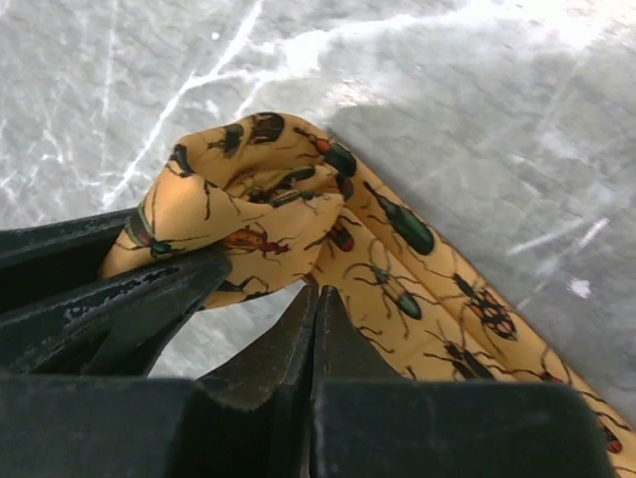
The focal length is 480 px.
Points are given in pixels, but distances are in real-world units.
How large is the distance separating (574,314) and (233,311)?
0.152 m

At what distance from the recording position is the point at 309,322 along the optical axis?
0.363 ft

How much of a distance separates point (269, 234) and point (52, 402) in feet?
0.323

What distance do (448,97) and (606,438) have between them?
11.4 centimetres

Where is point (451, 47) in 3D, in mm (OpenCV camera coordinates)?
(40, -58, 142)

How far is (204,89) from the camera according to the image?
0.207 meters

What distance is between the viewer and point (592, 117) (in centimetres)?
12.5

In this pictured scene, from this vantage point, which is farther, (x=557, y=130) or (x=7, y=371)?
(x=557, y=130)

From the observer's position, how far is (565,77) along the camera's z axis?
127 mm

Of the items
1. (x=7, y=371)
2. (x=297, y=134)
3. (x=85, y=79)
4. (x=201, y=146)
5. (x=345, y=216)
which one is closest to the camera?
(x=7, y=371)

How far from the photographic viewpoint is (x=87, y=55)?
24.9 cm

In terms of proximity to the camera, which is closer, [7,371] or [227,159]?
[7,371]

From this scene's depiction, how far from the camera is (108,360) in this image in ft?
0.374

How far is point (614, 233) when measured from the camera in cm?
13.0

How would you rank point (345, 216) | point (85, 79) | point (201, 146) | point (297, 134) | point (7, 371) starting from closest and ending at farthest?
point (7, 371) → point (201, 146) → point (297, 134) → point (345, 216) → point (85, 79)

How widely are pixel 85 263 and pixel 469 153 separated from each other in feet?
0.370

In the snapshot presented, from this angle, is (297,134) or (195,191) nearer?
(195,191)

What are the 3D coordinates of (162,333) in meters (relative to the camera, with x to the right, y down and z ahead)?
(-0.040, 0.024, 0.125)

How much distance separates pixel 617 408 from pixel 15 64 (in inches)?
13.89

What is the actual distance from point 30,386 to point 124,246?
81mm

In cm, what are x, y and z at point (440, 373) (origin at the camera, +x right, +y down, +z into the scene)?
(4.2, 4.6, 16.1)

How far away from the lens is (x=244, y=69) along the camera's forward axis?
0.628 feet

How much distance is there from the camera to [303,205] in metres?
0.135
